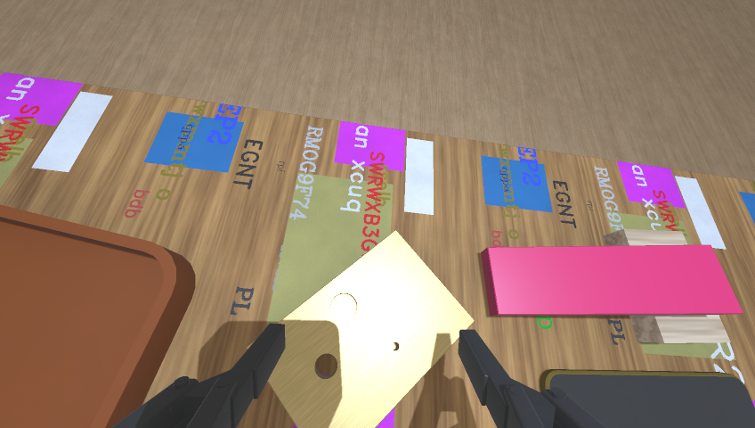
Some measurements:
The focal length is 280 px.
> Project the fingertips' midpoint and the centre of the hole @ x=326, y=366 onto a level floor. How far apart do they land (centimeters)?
3 centimeters
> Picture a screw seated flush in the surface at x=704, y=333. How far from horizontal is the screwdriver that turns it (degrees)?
90°
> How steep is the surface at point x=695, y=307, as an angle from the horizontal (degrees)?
9°
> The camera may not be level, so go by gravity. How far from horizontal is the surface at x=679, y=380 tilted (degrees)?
1°
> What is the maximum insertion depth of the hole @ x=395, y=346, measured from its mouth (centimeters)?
1 centimeter
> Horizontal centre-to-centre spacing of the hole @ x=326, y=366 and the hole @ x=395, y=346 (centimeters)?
4 centimeters
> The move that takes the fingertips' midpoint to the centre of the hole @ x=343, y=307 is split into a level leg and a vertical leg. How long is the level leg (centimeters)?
2 centimeters
